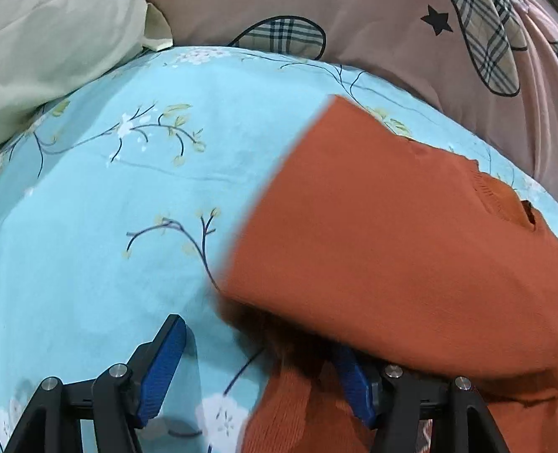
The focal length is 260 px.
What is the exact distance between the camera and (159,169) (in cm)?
16.6

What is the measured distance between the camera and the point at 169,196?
15.5 cm

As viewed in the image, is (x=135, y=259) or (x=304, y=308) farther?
(x=135, y=259)

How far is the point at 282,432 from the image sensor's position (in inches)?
3.26

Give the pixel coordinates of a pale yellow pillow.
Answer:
[11, 68]

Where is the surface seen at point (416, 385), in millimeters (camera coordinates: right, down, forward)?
(45, 49, 62)

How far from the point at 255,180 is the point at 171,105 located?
0.413 ft

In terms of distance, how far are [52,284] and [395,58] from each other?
43.9cm

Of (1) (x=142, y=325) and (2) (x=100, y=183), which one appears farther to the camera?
(2) (x=100, y=183)

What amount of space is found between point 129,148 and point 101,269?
0.349 ft

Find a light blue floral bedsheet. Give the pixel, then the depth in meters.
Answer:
(103, 231), 0.130 meters

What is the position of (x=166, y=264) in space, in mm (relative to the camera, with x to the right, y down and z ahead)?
(-60, 20, 127)

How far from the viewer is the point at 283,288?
87 mm

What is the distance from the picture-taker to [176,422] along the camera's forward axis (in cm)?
8.0

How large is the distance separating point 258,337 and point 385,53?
1.241 ft

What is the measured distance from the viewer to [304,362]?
0.103m

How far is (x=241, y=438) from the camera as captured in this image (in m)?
0.081

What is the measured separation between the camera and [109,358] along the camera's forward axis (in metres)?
0.090

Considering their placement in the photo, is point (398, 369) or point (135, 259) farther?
point (135, 259)

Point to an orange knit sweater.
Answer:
(408, 247)
